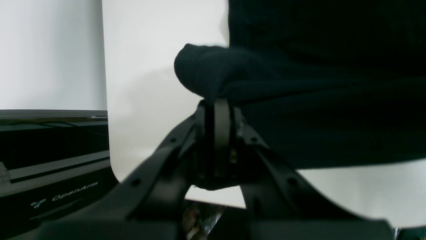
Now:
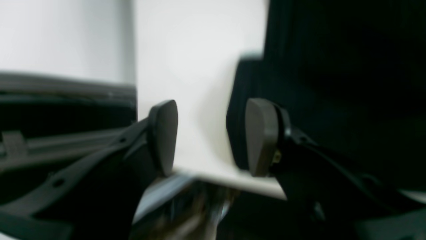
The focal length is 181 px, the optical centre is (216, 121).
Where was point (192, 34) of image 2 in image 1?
[163, 66]
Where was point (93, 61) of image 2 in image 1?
[72, 88]
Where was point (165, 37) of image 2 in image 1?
[138, 68]
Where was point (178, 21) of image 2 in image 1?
[149, 53]
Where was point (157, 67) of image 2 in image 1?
[132, 96]
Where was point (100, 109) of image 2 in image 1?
[85, 131]
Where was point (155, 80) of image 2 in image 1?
[131, 109]
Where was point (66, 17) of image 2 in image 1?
[43, 49]
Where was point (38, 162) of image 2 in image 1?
[18, 192]
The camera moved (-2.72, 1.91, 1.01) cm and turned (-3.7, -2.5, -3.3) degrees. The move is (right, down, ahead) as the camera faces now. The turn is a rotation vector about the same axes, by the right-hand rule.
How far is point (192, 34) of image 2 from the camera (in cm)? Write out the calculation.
Match in image 1: (163, 66)
Lens distortion: small
With the camera's turn undone = (163, 66) rotated by (3.7, 2.5, 3.3) degrees = (174, 51)
Shift in x = 174 − 192 = -18 px
Pixels from centre = 174 − 216 = -42 px
Depth = (focal length × move right − pixels from centre × move ahead) ÷ shift = (181 × (-2.72) − (-42) × 1.01) ÷ (-18) = (-492.32 − (-42.42)) ÷ (-18) = -449.9 ÷ (-18) = 25.0 cm
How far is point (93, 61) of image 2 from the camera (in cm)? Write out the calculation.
Match in image 1: (72, 88)
Lens distortion: small
With the camera's turn undone = (72, 88) rotated by (3.7, 2.5, 3.3) degrees = (85, 69)
Shift in x = 85 − 93 = -8 px, too small to triangulate
Estimated depth ≈ 43.4 cm
